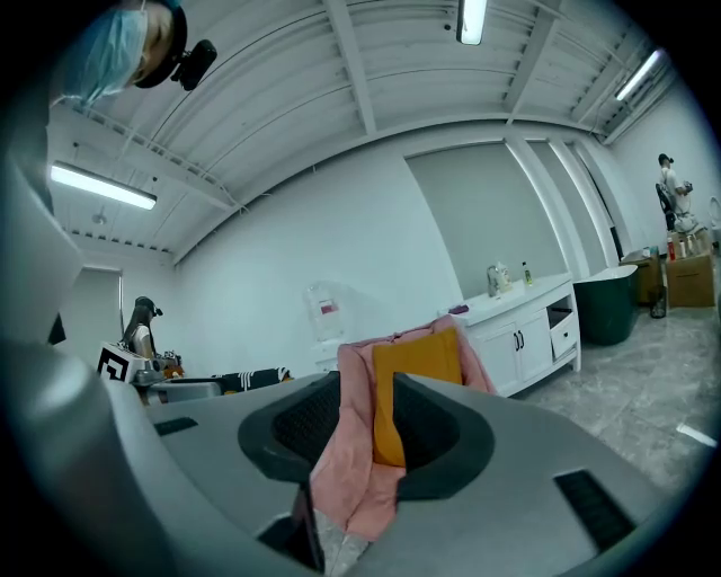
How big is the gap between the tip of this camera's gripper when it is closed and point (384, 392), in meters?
0.649

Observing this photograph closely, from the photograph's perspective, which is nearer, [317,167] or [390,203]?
[390,203]

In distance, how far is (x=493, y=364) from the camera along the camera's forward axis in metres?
0.882

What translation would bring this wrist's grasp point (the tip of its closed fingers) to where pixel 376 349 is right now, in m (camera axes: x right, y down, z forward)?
(0.074, 0.245, 0.703)

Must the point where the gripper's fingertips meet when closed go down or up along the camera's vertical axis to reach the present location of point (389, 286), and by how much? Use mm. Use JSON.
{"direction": "up", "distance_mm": 76}

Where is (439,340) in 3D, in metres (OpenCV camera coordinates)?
(0.318, 0.214, 0.655)

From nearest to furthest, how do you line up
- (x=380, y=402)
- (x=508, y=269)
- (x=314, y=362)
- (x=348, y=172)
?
(x=380, y=402) < (x=314, y=362) < (x=508, y=269) < (x=348, y=172)

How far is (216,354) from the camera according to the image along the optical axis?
1.914 metres

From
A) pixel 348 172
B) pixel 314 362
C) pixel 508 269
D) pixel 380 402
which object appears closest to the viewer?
pixel 380 402

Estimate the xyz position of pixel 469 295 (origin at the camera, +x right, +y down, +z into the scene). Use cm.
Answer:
(101.3, 6.1, 147.4)

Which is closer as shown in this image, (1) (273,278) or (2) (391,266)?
(2) (391,266)

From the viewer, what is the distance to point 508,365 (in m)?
0.855

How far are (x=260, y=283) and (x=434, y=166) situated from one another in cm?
241.0

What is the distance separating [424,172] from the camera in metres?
1.636

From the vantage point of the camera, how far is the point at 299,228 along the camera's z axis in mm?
1715

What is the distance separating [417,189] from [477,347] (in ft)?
4.831

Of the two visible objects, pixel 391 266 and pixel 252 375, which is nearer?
pixel 391 266

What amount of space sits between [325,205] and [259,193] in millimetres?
905

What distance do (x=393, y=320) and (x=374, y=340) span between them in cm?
60.6

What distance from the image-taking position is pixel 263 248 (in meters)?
1.803

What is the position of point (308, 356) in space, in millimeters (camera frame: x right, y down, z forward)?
(-560, 685, 1622)

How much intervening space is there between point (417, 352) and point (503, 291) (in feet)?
3.894

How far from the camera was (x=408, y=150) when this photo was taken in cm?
159.2

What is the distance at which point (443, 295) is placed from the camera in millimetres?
1406

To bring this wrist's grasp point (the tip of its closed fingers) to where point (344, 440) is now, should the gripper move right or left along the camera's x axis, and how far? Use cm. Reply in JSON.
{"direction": "left", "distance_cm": 6.2}

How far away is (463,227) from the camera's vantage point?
152.4 centimetres

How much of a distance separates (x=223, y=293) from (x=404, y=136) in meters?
3.001
